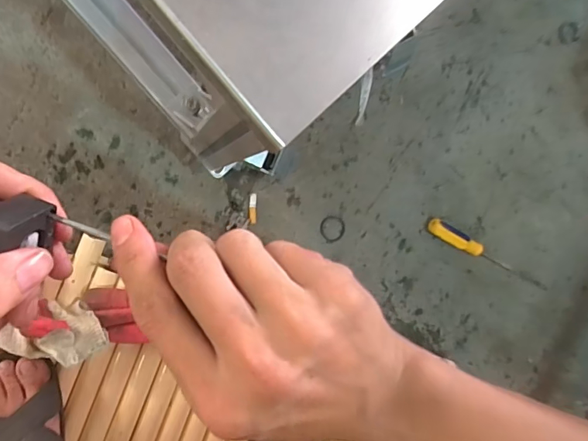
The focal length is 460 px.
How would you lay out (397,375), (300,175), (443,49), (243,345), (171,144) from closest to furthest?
(243,345)
(397,375)
(171,144)
(300,175)
(443,49)

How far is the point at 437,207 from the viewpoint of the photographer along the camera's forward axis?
2.248 feet

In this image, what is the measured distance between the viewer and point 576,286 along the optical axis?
0.76 m

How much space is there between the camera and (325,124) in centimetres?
62.9

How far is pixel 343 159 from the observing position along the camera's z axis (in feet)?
2.08

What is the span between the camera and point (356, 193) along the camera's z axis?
2.115ft

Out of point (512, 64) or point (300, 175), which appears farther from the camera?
point (512, 64)

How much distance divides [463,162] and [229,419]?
61.9cm

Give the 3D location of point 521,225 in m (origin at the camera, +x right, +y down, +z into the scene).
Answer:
(0.328, 0.008, 0.726)

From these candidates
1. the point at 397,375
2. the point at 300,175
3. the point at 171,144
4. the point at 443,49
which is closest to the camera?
the point at 397,375

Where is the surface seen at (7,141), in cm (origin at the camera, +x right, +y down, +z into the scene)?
(-33.6, -9.3, 49.4)

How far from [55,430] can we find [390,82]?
598 mm

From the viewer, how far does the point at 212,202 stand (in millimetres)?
579

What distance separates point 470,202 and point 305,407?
1.962 ft

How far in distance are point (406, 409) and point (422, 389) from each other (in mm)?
11

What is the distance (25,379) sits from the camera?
448 millimetres

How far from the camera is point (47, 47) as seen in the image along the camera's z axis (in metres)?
0.51

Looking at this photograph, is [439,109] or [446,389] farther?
[439,109]

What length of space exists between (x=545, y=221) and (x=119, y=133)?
2.060 feet

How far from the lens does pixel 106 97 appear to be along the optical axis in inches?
20.97

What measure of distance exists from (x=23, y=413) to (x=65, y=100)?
35.4 cm

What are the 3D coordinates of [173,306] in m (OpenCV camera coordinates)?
(-0.046, 0.033, 0.168)

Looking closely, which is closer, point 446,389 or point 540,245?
point 446,389
